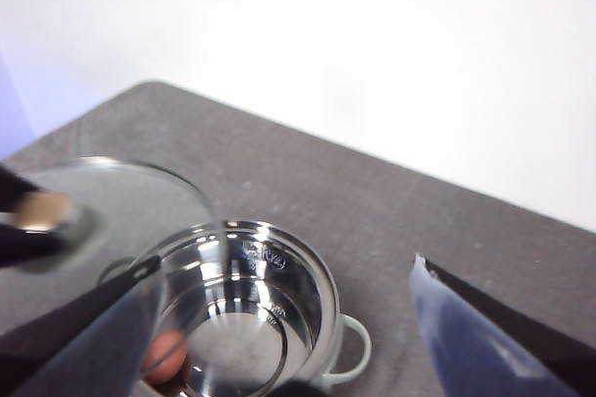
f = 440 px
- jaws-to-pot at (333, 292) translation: 2 inches right; 8 inches down; 11 inches forward
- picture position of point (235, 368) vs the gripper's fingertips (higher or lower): lower
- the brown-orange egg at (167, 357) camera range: 3 inches
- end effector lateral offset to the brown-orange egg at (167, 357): 1 inch left
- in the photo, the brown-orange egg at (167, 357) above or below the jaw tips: below
